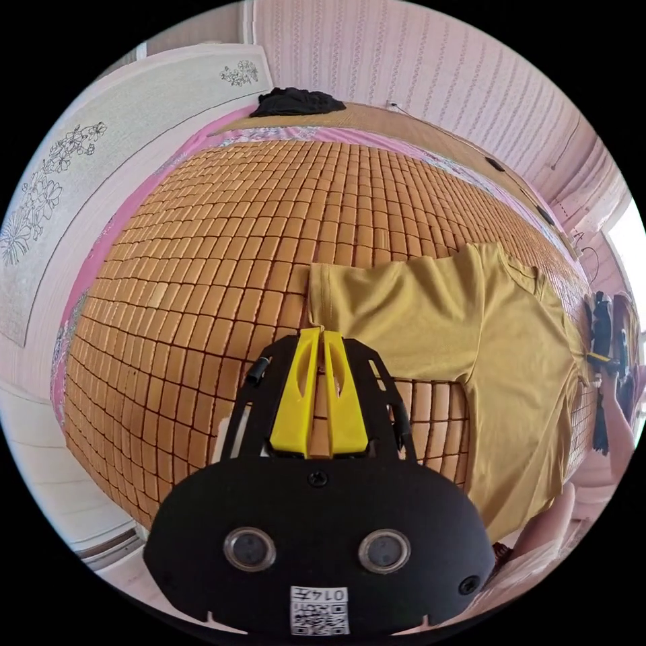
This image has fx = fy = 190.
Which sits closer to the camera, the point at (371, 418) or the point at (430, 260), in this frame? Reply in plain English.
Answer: The point at (371, 418) is the nearer one.
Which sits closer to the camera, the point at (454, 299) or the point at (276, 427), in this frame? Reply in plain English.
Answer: The point at (276, 427) is the nearer one.
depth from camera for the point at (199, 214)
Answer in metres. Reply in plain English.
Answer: 0.226 m, roughly.
